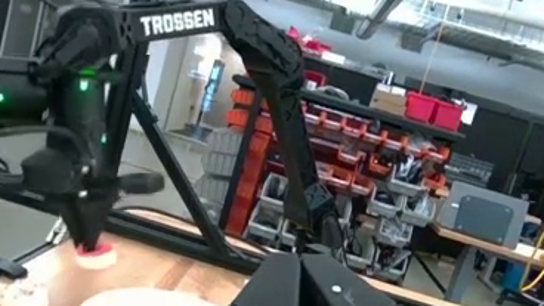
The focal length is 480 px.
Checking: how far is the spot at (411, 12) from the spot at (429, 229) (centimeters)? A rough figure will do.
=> About 275 centimeters
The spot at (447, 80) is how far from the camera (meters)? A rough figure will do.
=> About 4.60 meters
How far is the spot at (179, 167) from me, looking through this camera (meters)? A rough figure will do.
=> About 0.75 meters
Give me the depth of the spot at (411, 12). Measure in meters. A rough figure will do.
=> About 4.51 meters
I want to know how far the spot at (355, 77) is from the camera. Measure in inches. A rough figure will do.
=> About 106 inches
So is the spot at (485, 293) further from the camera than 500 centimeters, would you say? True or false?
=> False
